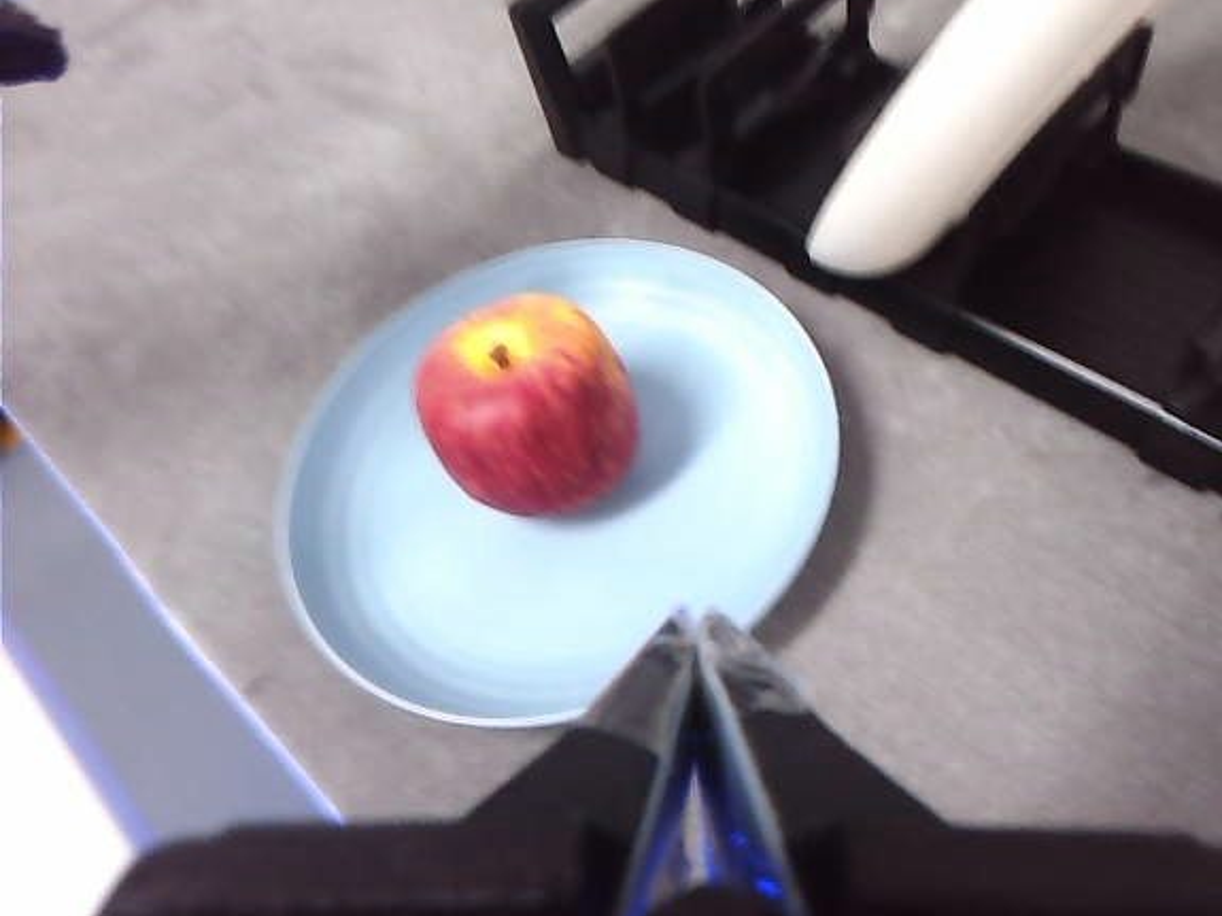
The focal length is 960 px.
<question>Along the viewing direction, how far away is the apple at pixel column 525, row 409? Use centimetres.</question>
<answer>29.2 cm</answer>
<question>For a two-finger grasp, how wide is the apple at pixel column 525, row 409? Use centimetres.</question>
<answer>6.6 cm</answer>
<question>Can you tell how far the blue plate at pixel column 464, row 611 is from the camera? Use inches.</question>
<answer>13.0 in</answer>
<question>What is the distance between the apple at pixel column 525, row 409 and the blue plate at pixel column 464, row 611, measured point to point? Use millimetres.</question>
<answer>83 mm</answer>
